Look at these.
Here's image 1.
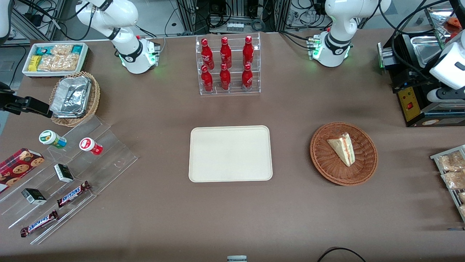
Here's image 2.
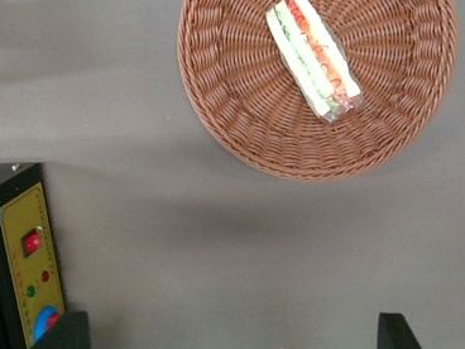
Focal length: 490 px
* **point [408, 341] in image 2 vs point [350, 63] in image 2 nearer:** Point [408, 341] in image 2
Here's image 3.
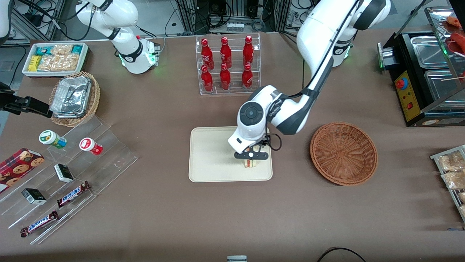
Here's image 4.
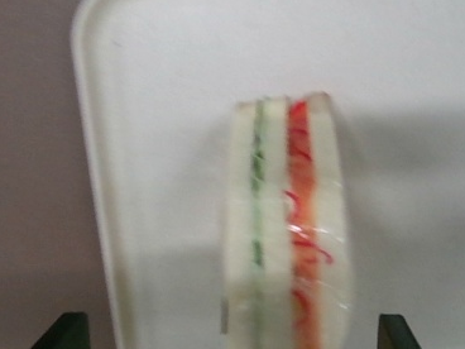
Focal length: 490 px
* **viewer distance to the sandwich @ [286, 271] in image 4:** 174 mm
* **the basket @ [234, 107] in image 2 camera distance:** 578 mm
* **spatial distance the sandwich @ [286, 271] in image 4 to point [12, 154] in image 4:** 175 mm
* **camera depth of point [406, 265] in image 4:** 258 mm
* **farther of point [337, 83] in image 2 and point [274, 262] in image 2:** Point [274, 262] in image 2
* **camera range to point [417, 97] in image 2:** 530 mm
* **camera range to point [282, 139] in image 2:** 583 mm
